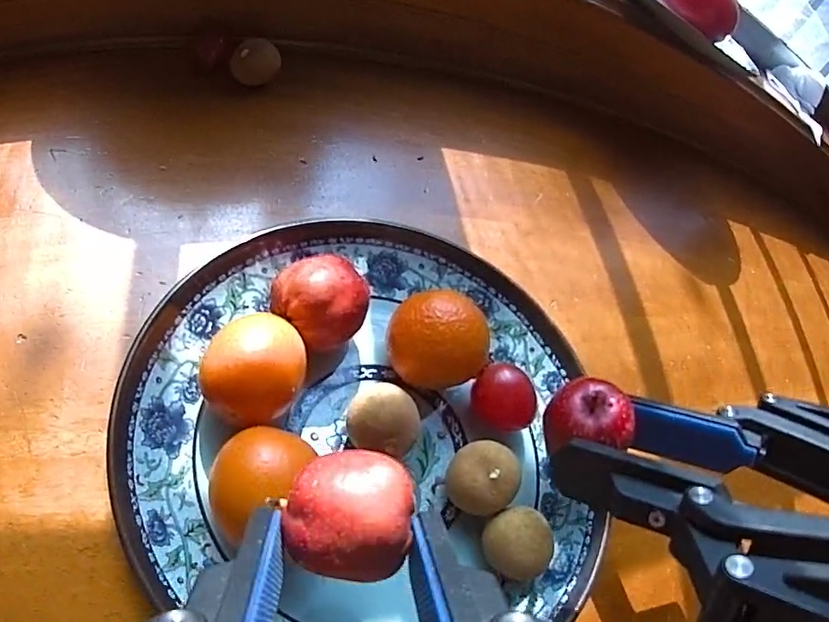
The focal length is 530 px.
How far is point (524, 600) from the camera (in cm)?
16.5
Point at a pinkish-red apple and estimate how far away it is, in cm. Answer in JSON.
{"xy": [351, 513], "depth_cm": 10.8}
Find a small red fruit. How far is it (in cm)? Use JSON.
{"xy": [501, 395], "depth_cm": 17.7}
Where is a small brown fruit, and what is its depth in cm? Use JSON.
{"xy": [253, 62], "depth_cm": 23.1}
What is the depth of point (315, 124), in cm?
24.4
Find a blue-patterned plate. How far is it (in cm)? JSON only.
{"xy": [158, 455], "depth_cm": 15.4}
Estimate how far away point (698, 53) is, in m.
0.271
